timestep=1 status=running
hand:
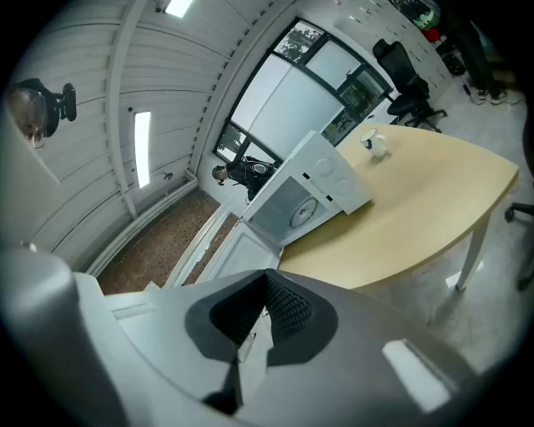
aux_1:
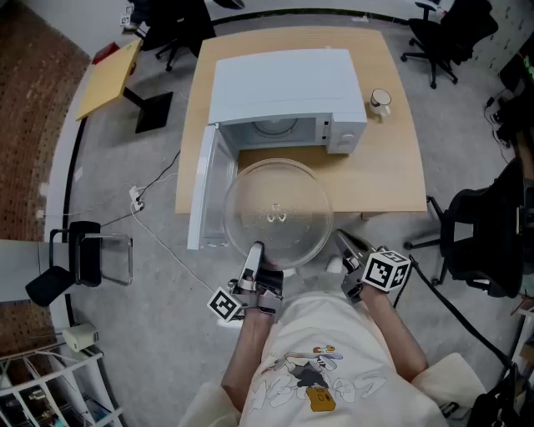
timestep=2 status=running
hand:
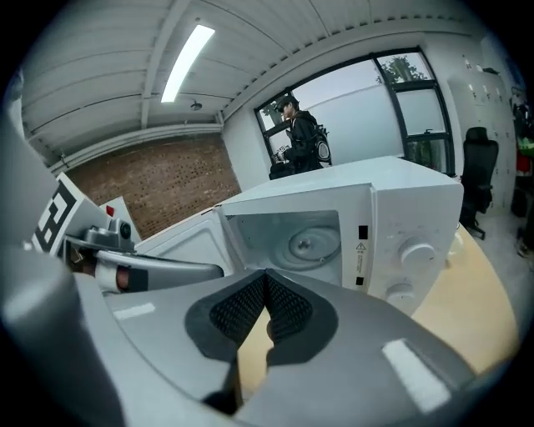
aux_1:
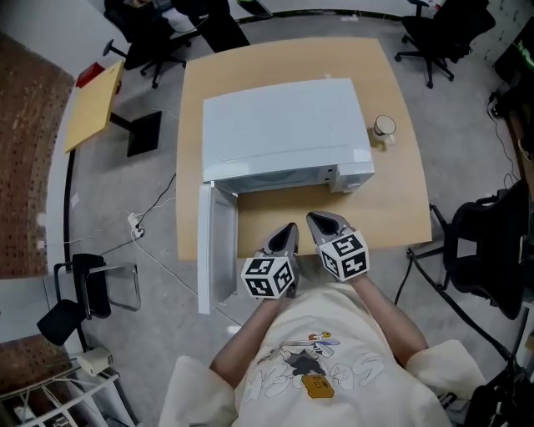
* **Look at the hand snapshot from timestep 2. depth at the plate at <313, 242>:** 0.4 metres
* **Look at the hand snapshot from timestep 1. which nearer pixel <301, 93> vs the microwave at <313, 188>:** the microwave at <313, 188>
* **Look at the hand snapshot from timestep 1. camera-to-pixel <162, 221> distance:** 2.6 metres
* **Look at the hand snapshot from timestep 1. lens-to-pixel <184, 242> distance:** 2.6 metres
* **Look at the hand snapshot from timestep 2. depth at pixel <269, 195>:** 0.2 metres
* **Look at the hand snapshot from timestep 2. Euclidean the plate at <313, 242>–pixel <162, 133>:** 3.2 metres
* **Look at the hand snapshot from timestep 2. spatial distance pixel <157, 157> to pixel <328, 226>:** 3.3 metres
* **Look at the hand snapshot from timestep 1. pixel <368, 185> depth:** 0.3 metres
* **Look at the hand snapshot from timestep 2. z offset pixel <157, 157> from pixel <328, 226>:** 1.7 metres
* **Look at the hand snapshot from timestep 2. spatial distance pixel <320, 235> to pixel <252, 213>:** 0.3 metres
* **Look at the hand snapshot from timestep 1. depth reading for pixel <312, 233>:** 0.5 metres
